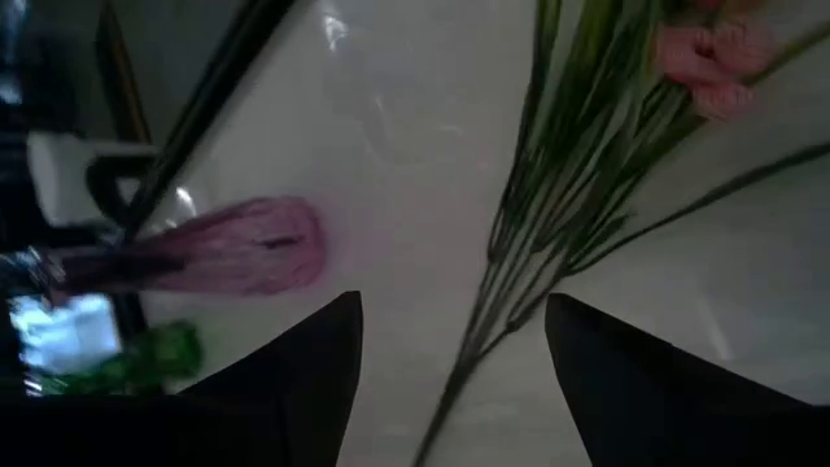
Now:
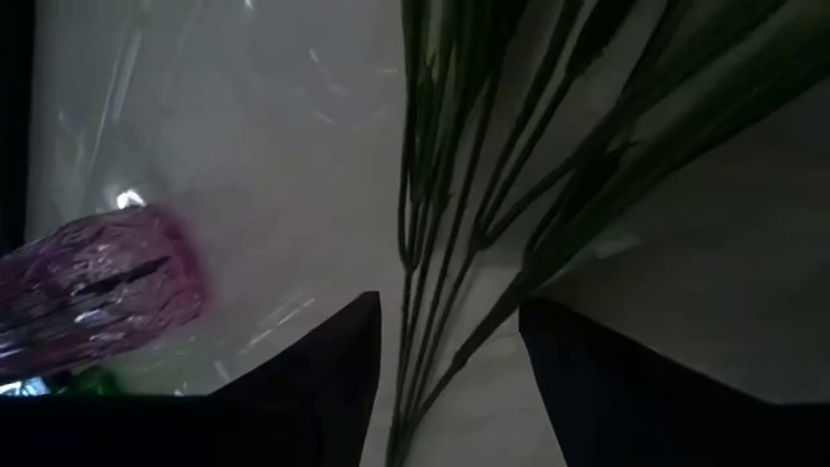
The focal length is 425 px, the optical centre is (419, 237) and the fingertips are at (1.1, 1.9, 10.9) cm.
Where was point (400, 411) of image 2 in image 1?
[461, 360]
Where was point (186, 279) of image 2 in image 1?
[315, 253]
